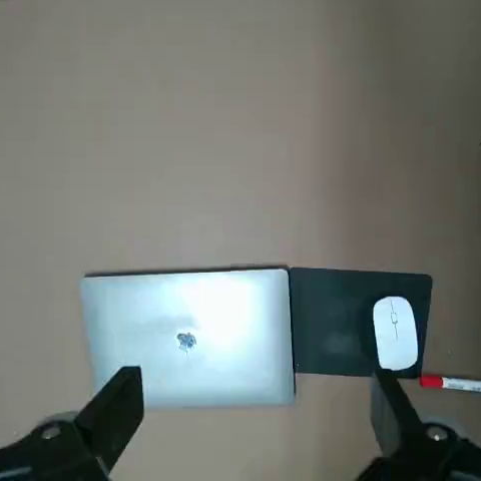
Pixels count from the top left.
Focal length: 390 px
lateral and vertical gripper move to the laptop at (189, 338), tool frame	Left 13.1 cm, then down 13.7 cm.
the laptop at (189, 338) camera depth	57.1 cm.
